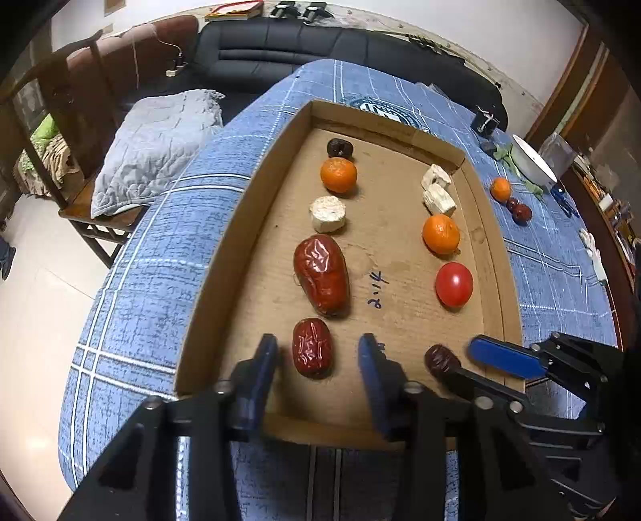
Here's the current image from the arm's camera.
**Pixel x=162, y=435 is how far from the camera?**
0.052 m

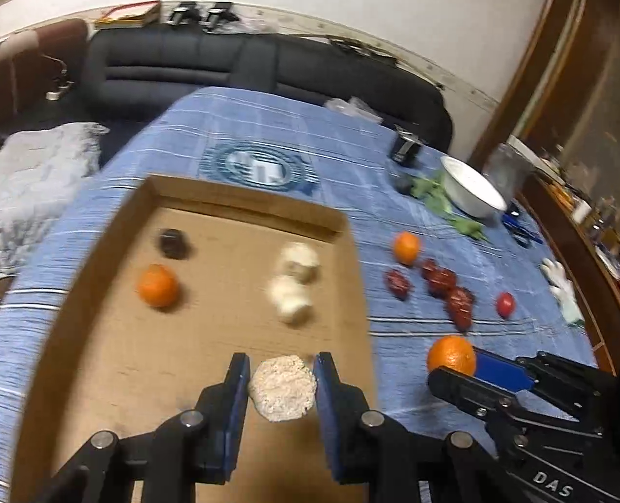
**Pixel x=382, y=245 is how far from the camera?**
0.332 m

